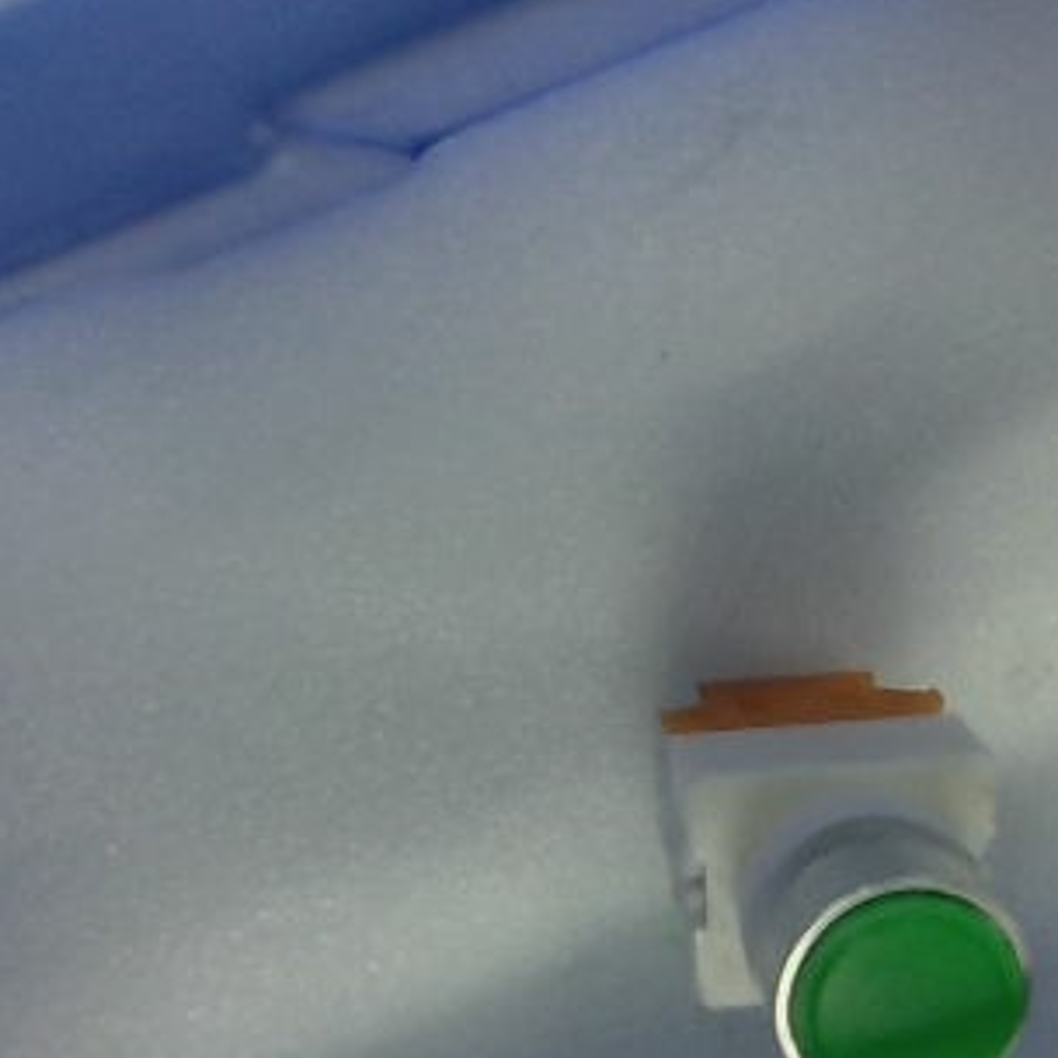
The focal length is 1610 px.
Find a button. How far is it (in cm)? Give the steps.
Pixel: (854, 917)
Opposite edges: (781, 1002), (1028, 1002)
Size in the image = 1028 - 781 = 247 px
True size ≈ 2.9 cm
Distance from the camera = focal length * true size / size in the image = 1610 * 2.9 / 247 = 18.9 cm
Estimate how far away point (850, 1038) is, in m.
0.186
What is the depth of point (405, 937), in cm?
25.5
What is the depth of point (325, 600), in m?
0.242
